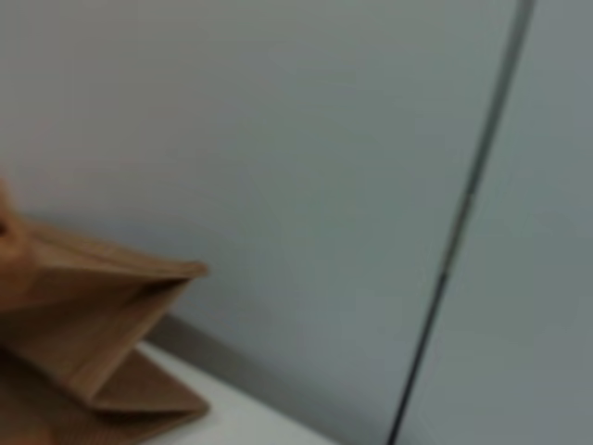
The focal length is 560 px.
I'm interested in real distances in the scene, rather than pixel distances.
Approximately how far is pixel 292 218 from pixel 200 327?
0.367ft

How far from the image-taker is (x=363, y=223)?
1.021 feet

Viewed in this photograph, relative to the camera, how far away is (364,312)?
12.74 inches

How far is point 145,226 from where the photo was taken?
38.7cm

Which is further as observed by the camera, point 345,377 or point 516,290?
point 345,377

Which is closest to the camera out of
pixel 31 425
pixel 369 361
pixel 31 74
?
pixel 31 425

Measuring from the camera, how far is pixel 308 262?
1.096 feet

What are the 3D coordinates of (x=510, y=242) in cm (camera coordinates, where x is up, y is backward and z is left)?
(-0.9, -27.7, -10.2)

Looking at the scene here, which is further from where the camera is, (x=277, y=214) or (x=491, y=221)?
(x=277, y=214)

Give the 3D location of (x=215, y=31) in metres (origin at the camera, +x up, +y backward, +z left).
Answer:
(0.112, -0.327, 0.050)

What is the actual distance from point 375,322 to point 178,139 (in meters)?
0.167

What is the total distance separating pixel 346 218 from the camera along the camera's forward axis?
0.315m

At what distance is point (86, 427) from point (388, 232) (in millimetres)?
183

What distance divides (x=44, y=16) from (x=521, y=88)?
31.1 centimetres

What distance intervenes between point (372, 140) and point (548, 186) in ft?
0.292

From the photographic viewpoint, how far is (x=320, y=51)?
0.987 ft

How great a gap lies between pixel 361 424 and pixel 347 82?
20.1 cm

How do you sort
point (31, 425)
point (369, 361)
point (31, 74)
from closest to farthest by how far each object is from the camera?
point (31, 425)
point (369, 361)
point (31, 74)

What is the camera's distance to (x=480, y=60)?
265 millimetres

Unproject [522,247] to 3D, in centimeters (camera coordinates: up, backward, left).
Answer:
(-1.1, -27.5, -10.7)

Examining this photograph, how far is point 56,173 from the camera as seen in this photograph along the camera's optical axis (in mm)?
411

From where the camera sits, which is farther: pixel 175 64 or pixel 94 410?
pixel 175 64

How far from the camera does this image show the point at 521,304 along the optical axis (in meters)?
0.281
